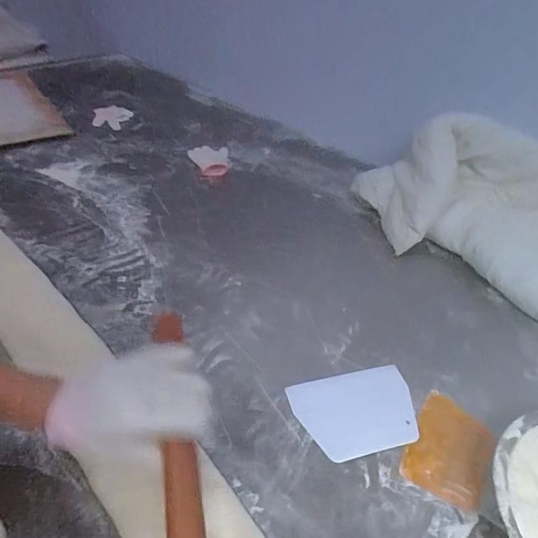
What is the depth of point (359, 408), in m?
0.576
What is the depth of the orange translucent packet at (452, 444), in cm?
55.2
